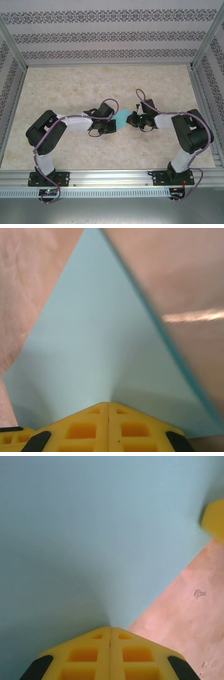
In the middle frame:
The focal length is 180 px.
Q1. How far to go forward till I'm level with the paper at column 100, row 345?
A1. Roughly 1.3cm

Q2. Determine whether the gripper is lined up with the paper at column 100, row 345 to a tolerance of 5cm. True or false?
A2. True

